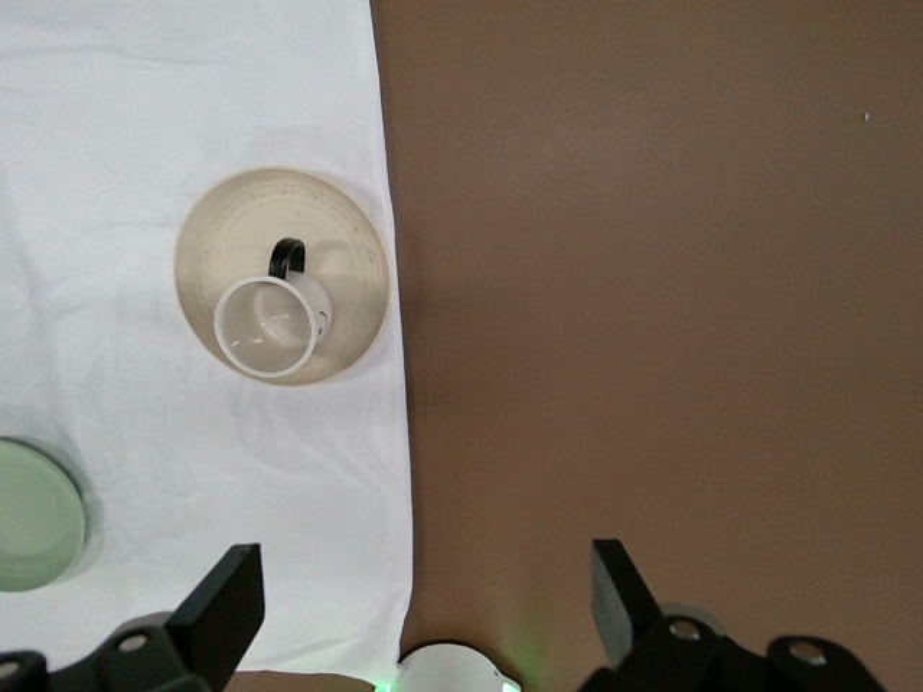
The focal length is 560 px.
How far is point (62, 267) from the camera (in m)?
0.60
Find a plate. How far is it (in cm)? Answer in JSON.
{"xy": [43, 518], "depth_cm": 67.0}
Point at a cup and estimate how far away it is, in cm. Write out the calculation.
Position in the image: (274, 317)
Edge pixels: (230, 359), (316, 280)
Apparent size = sqrt((316 - 230)^2 + (359 - 280)^2) = 117 px
Real size: about 11.4 cm
Depth = focal length * real size / apparent size = 560 * 11.4 / 117 = 54.6 cm
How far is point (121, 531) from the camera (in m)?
0.68
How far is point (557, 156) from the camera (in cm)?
56.5
